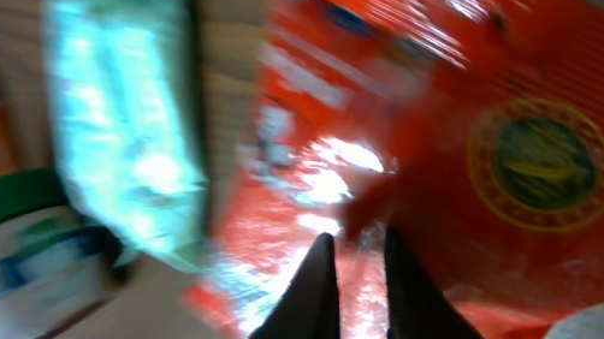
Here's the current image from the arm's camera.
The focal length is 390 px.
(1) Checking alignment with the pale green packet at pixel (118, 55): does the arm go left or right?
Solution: Left
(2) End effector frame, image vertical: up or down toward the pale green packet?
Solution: Up
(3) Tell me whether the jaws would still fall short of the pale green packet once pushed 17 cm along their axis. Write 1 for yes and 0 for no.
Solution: 0
